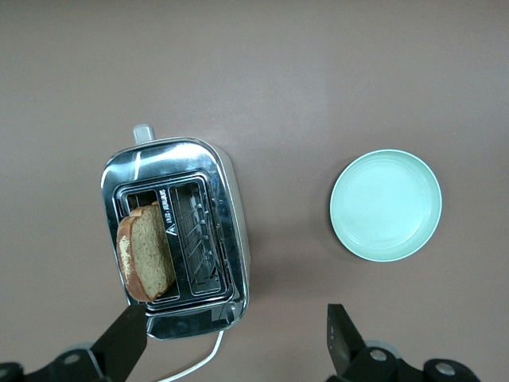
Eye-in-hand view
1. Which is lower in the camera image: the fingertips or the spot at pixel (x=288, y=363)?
The spot at pixel (x=288, y=363).
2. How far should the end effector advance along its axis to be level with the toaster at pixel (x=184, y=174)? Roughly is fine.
8 in.
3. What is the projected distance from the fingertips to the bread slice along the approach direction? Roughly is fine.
7 in.
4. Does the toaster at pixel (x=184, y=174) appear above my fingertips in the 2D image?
Yes.
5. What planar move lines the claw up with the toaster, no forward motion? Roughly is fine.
Left by 3 in, then up by 3 in.
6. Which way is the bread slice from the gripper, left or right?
Left.
